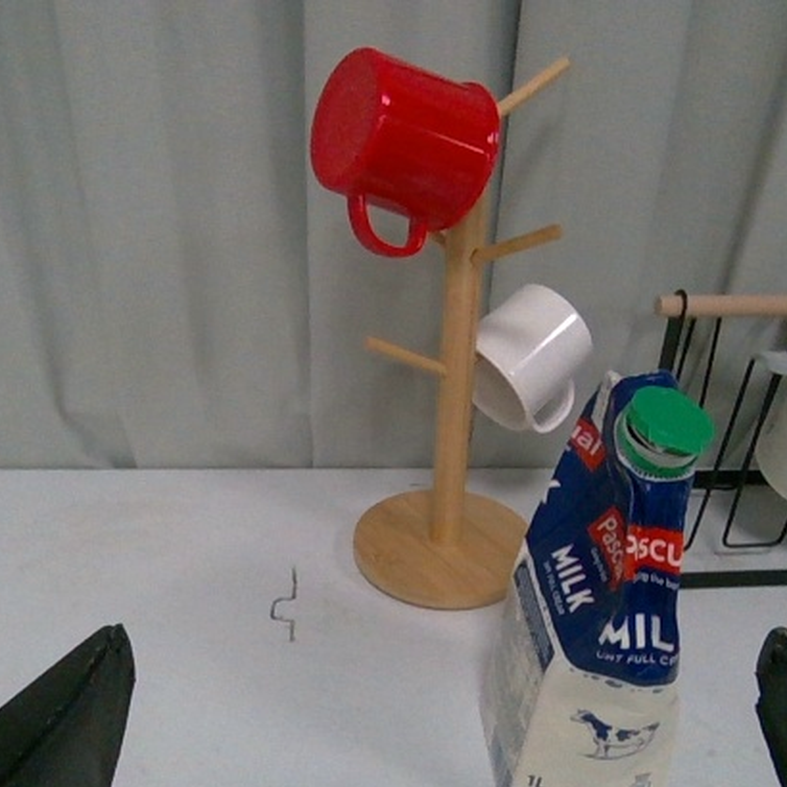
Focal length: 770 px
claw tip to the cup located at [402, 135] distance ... 11.9 in
